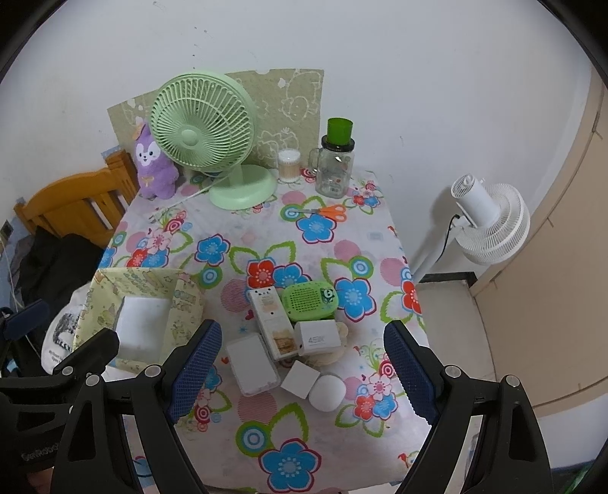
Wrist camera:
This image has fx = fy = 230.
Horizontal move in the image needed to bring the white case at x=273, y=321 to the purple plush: left.
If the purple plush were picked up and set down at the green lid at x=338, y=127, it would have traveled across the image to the right.
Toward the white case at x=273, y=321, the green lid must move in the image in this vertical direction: down.
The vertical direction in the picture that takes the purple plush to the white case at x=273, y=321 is down.
